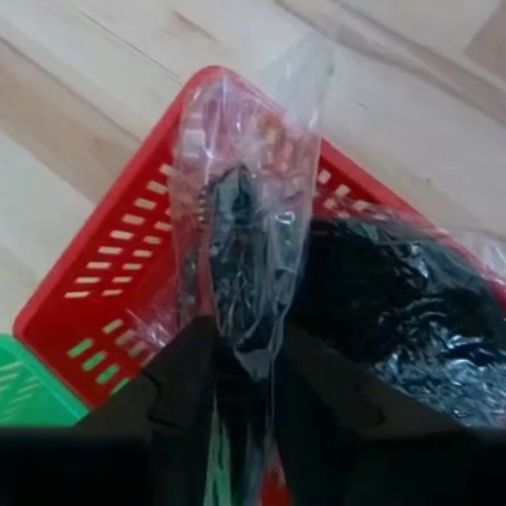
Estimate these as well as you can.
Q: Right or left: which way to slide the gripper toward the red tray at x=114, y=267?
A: Left.
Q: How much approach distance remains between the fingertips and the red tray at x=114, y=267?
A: 61 mm.
